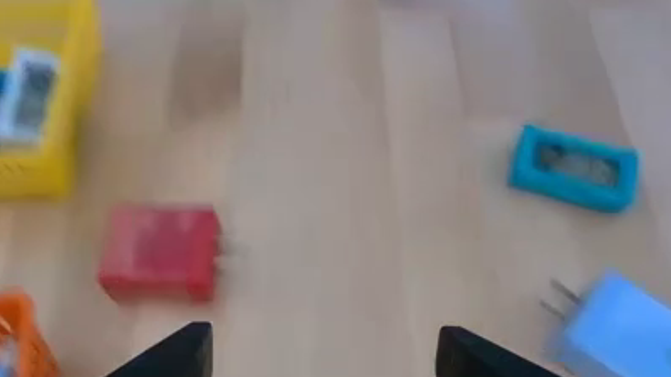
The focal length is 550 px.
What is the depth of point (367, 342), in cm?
27.6
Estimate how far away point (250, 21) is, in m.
0.384
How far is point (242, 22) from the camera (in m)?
0.384
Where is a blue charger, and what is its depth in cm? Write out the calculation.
Location: (573, 169)
Edges: (514, 154), (635, 185)
Span in the image = sqrt((635 - 514)**2 + (185 - 154)**2) = 125 px
True span ~ 6.5 cm
Depth = focal length * true span / span in the image = 550 * 6.5 / 125 = 28.6 cm
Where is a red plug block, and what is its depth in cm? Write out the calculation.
Location: (159, 254)
Edges: (104, 252), (217, 254)
Span in the image = sqrt((217 - 104)**2 + (254 - 252)**2) = 113 px
True span ~ 5.7 cm
Depth = focal length * true span / span in the image = 550 * 5.7 / 113 = 27.7 cm
